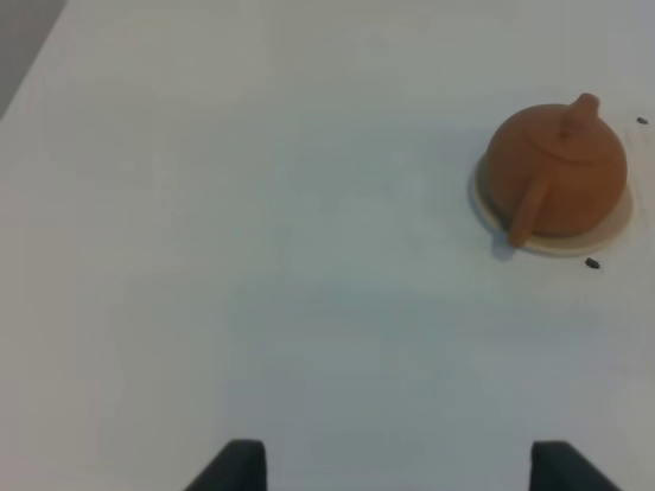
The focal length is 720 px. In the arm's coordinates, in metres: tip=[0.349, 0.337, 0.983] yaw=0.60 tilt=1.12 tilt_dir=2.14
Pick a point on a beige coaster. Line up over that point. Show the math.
Beige coaster: at (608, 227)
Going straight down, the gripper lands: below the picture
Gap right in the picture: about 0.158 m
Gap up in the picture: about 0.282 m
Picture right, in the arm's axes = (cos(yaw), sin(yaw)) = (cos(0.60), sin(0.60)) = (0.825, 0.565)
Picture up, in the arm's axes = (-sin(yaw), cos(yaw)) = (-0.565, 0.825)
Move = gap right * picture right + gap up * picture up = 0.158 * (0.825, 0.565) + 0.282 * (-0.565, 0.825) = (-0.029, 0.322) m
Target = tip + move = (0.349, 0.337) + (-0.029, 0.322) = (0.320, 0.659) m
Length of the move = sqrt((-0.029)^2 + 0.322^2) = 0.323 m
Lined up before the move (within 0.02 m)? 0.323 >= 0.02, so no
